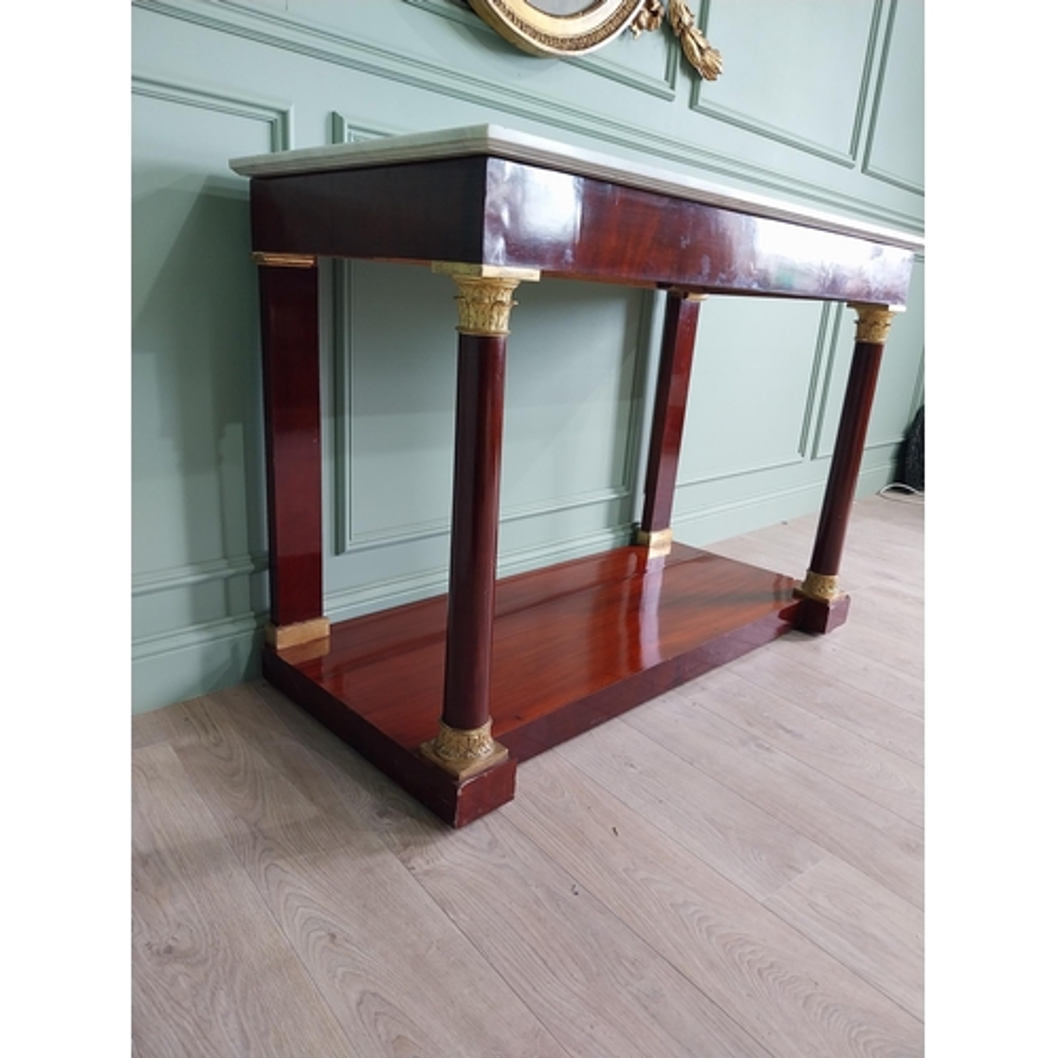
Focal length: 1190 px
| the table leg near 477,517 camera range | 1.6 m. |
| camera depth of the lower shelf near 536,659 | 2.0 m. |
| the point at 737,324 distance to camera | 2.8 m. |
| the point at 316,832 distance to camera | 1.6 m. |
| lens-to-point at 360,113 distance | 1.9 m. |
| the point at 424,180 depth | 1.5 m. |
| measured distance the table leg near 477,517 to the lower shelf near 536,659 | 0.5 m. |
